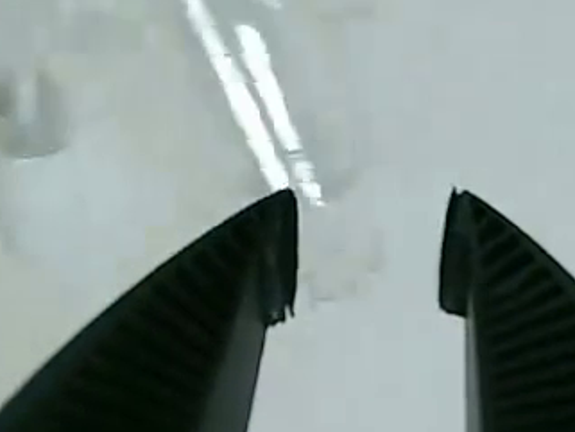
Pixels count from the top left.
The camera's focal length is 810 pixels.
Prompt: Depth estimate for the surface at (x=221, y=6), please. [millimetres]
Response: Around 219 mm.

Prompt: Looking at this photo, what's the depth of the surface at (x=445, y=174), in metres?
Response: Around 0.254 m.

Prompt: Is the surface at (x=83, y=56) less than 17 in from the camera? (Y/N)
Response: Y.

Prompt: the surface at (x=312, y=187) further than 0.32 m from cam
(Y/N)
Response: N.

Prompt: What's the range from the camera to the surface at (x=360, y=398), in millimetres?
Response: Around 291 mm.

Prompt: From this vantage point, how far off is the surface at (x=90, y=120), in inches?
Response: Around 9.0 in.

